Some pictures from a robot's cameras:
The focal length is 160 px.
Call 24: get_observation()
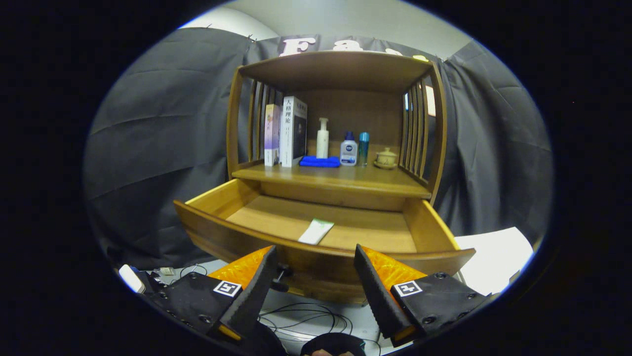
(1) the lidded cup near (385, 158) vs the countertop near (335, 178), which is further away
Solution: The lidded cup is further.
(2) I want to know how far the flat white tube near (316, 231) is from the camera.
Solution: The camera is 14.3 in from the flat white tube near (316, 231).
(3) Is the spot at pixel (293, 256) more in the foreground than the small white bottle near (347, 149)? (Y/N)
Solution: Y
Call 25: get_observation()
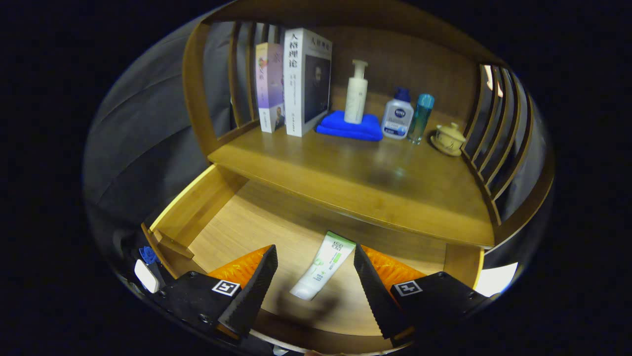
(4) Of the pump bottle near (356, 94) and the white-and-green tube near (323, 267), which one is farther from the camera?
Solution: Probably the pump bottle.
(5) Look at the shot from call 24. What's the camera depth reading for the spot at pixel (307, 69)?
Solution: Somewhere near 15.2 in.
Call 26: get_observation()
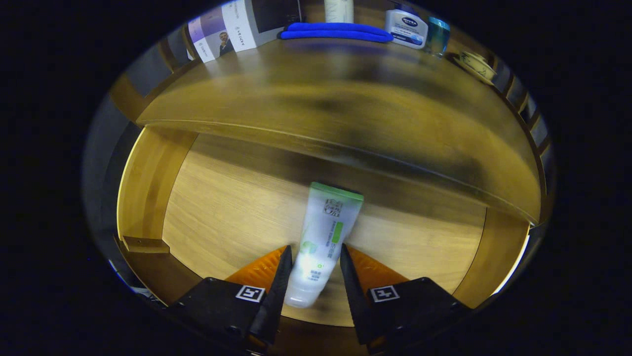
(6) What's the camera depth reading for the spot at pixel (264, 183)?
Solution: 7.3 in, roughly.
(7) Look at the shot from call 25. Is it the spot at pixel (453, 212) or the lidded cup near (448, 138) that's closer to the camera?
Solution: Closer: the spot at pixel (453, 212)
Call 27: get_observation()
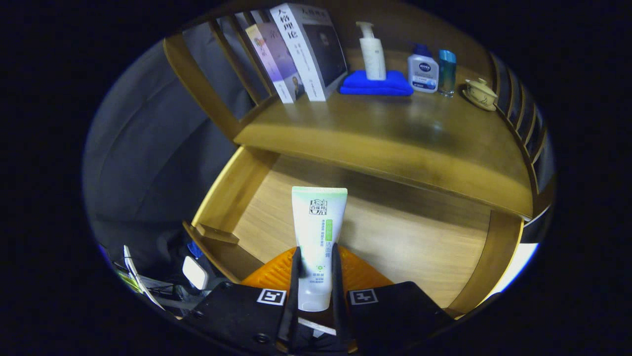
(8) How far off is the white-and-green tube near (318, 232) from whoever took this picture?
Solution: I'd estimate 5.2 in.
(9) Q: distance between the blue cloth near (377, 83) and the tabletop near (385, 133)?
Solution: 5.5 in
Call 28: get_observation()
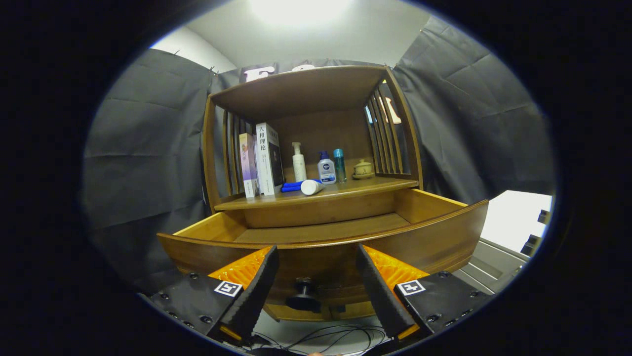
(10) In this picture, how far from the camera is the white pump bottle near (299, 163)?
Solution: I'd estimate 23.3 in.
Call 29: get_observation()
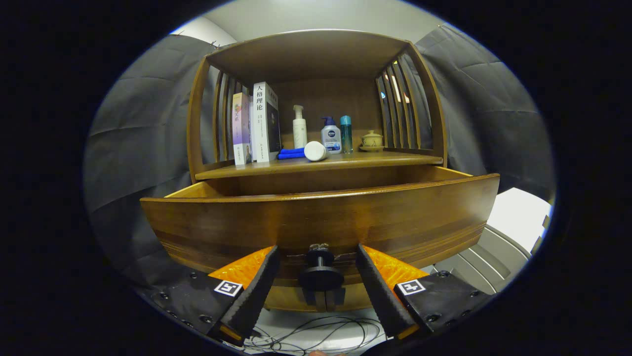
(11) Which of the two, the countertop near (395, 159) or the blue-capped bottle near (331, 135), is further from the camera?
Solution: I'd go with the blue-capped bottle.
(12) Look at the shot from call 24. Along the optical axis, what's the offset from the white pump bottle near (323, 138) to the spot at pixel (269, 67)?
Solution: My estimate is -8.5 in.
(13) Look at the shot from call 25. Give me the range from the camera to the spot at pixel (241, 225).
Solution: The depth is 11.4 in.
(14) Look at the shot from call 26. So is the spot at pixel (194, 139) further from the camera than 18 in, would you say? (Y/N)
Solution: N
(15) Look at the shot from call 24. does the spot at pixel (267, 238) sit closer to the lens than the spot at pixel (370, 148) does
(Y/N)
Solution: Y
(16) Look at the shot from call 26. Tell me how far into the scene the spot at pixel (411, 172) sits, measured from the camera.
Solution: Around 2.4 in.
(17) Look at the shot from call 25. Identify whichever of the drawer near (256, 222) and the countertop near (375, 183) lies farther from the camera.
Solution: It would be the drawer.
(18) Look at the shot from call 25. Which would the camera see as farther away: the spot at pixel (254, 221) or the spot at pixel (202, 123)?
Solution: I'd go with the spot at pixel (254, 221).
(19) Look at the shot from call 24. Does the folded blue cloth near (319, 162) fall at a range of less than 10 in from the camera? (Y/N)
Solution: N
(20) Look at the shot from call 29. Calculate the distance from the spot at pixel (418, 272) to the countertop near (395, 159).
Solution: The distance is about 9.4 in.
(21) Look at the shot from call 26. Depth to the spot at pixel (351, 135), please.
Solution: Approximately 2.5 in.
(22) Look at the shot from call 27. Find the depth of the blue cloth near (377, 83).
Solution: Somewhere near 8.9 in.
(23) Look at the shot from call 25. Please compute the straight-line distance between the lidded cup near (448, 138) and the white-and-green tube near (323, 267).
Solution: approx 15.6 in
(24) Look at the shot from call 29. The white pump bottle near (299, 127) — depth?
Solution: Somewhere near 19.0 in.
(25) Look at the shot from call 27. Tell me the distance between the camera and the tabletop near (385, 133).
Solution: 7.5 in.
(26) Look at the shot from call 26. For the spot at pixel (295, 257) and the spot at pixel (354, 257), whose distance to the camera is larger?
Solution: The spot at pixel (295, 257), I'd say.
